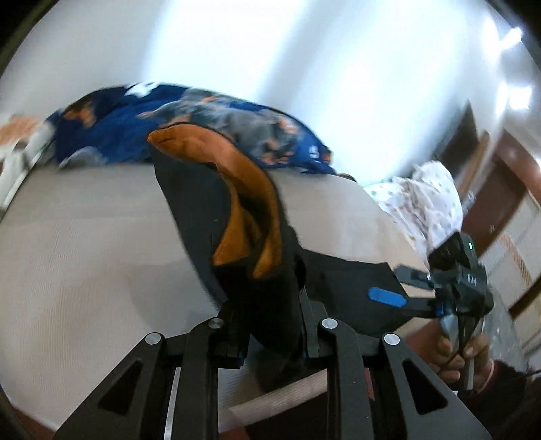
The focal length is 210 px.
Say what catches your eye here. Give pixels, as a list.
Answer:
- black pants (189, 210)
- beige mattress (85, 254)

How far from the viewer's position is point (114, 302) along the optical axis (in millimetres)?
190

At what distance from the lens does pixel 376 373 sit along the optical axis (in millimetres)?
56

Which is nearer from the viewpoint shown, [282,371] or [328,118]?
[282,371]

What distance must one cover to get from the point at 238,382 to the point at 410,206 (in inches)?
46.18

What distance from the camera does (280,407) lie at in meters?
0.176

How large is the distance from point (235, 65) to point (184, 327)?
624 mm

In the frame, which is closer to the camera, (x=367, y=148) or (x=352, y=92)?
(x=352, y=92)

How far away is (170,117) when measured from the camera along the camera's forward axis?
0.378 metres

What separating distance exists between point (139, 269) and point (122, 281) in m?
0.032

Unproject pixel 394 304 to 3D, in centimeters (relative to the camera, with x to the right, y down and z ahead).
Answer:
(16.5, 10.1, 22.7)

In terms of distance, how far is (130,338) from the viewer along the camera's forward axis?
0.171m

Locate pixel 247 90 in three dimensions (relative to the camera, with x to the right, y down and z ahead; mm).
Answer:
(-71, -414, 519)

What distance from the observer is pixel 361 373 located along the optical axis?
49 millimetres

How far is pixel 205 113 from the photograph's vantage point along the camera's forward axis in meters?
0.421

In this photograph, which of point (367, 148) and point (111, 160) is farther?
point (367, 148)

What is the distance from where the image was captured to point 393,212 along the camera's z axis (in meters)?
0.937
